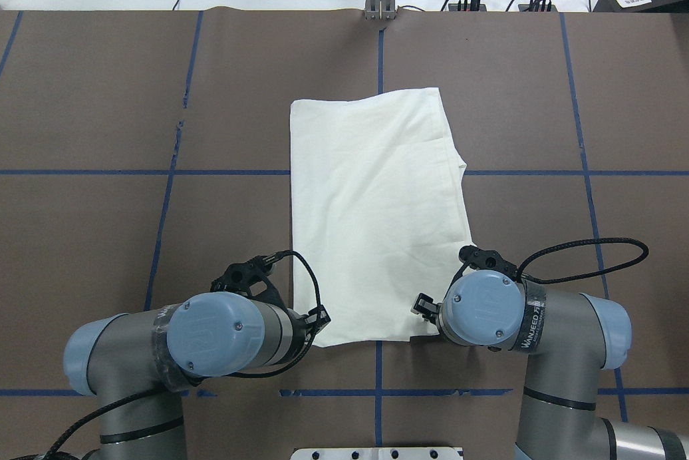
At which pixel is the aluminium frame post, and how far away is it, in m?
(380, 4), 0.993 m
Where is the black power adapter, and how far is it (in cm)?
(606, 0), 113.1 cm
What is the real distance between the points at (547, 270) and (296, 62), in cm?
66.3
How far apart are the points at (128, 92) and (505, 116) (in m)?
0.775
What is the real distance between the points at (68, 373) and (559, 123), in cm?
89.0
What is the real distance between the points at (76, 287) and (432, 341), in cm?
62.8
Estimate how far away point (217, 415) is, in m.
0.741
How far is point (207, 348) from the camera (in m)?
0.415
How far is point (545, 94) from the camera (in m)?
0.973
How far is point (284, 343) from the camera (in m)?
0.532
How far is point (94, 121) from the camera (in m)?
0.933
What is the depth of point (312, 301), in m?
0.808
